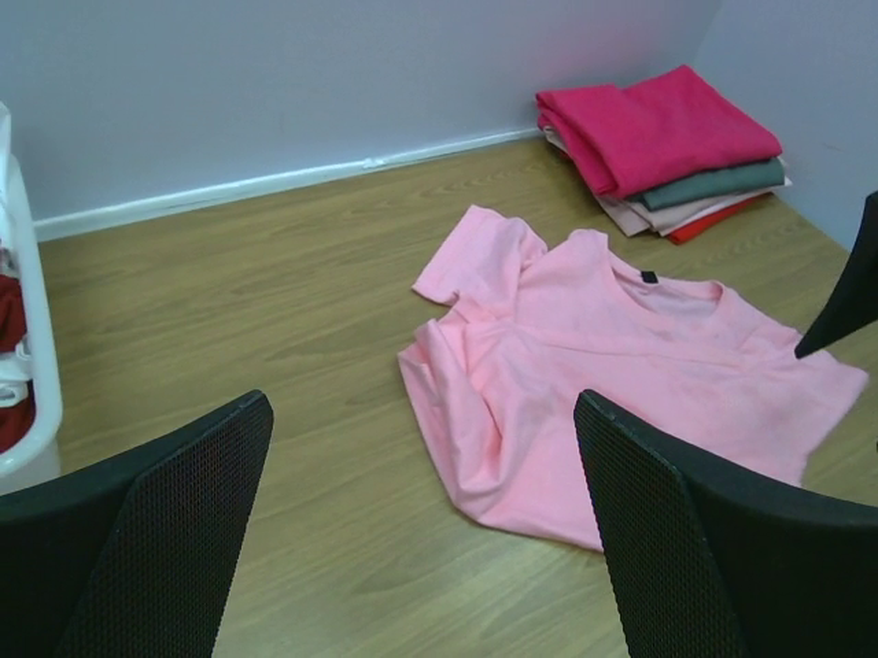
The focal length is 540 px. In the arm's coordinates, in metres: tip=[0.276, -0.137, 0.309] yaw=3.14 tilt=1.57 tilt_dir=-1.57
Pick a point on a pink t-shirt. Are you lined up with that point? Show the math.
Pink t-shirt: pixel (618, 369)
Where the gripper would land if lowered straight down: (384, 631)
Gap right in the image: about 0.217 m
Gap up in the image: about 0.238 m
Image right, in the arm's axes = (cos(yaw), sin(yaw)) = (cos(3.14), sin(3.14)) = (-1.000, 0.002)
Image up, in the arm's axes = (-sin(yaw), cos(yaw)) = (-0.002, -1.000)
Move = gap right * image right + gap up * image up = 0.217 * (-1.000, 0.002) + 0.238 * (-0.002, -1.000) = (-0.217, -0.238) m
Target = tip + move = (0.276, -0.137) + (-0.217, -0.238) = (0.059, -0.375) m
Length of the move = sqrt((-0.217)^2 + (-0.238)^2) = 0.322 m
Lined up (within 0.02 m)? 0.322 >= 0.02, so no
